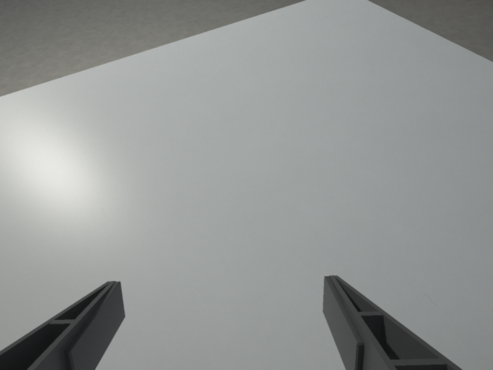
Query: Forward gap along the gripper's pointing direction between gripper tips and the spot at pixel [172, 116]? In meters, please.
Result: 0.320
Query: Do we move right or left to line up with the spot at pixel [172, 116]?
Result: left
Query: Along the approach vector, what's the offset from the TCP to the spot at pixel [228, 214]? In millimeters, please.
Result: 187
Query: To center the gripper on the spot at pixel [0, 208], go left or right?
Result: left
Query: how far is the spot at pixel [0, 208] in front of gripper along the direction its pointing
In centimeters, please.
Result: 21.9
